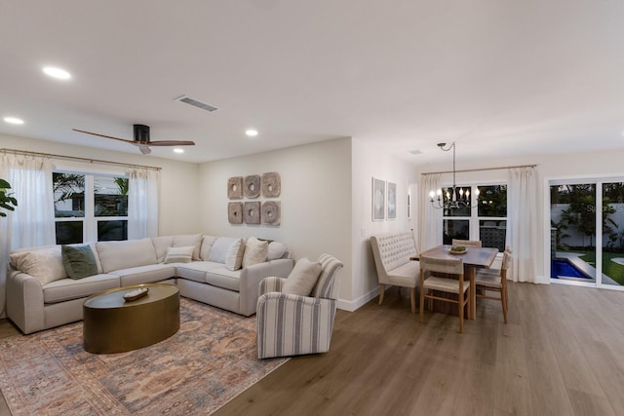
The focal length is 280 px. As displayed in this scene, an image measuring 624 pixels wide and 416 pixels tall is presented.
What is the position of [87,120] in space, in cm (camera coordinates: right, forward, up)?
(-257, 319, 100)

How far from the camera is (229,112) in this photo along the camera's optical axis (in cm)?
298

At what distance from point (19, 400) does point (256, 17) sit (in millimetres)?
3122

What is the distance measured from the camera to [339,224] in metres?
4.00

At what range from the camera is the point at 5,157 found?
145 inches

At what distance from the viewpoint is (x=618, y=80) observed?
2.24 meters

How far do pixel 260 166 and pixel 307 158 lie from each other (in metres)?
1.05

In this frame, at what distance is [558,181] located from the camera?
533 cm

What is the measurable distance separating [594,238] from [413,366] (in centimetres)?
508

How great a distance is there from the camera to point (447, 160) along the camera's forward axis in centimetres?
584

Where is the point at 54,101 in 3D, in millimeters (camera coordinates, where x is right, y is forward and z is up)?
(-2461, 2662, 1014)

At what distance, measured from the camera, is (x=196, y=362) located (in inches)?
100

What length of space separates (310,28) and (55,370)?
342cm

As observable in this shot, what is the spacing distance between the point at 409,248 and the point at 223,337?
3580 mm

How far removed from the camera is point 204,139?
4109 millimetres

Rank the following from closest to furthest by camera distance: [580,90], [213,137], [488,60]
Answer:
[488,60] → [580,90] → [213,137]

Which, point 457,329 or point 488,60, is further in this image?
point 457,329

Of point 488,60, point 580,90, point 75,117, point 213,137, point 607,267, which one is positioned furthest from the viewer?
point 607,267

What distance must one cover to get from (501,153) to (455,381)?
438 centimetres

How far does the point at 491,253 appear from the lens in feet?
13.6

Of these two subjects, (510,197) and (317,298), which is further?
(510,197)

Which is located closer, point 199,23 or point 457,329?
point 199,23

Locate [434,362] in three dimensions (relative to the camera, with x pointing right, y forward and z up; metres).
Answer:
(1.13, 2.57, -1.43)
